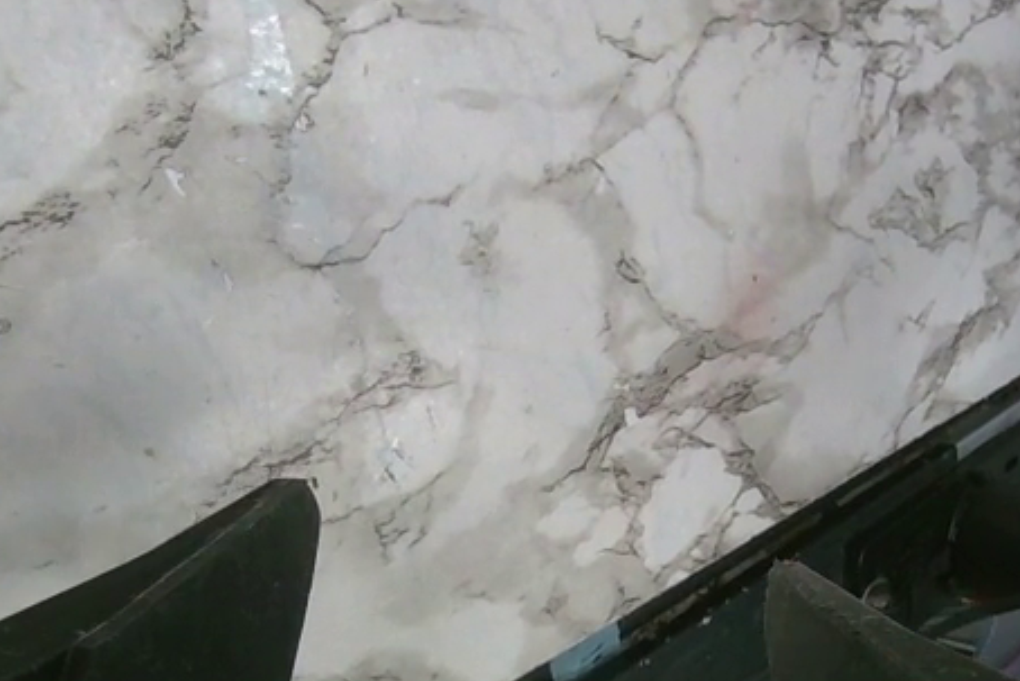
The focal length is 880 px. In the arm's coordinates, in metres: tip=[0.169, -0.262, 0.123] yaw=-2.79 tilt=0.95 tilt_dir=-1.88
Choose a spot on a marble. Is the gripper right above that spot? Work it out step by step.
Marble: at (567, 243)
Going straight down, the gripper lands at: (268, 487)
Offset right in the picture ≈ 0.101 m
Offset up in the picture ≈ 0.066 m
Picture right, in the arm's axes = (cos(yaw), sin(yaw)) = (cos(-2.79), sin(-2.79)) = (-0.939, -0.344)
Picture up, in the arm's axes = (-sin(yaw), cos(yaw)) = (0.344, -0.939)
Move = offset right * picture right + offset up * picture up = 0.101 * (-0.939, -0.344) + 0.066 * (0.344, -0.939) = (-0.072, -0.097) m
Target = tip + move = (0.169, -0.262) + (-0.072, -0.097) = (0.097, -0.359) m
Distance to move = sqrt((-0.072)^2 + (-0.097)^2) = 0.121 m
Lined up (within 0.02 m)? 0.121 >= 0.02, so no
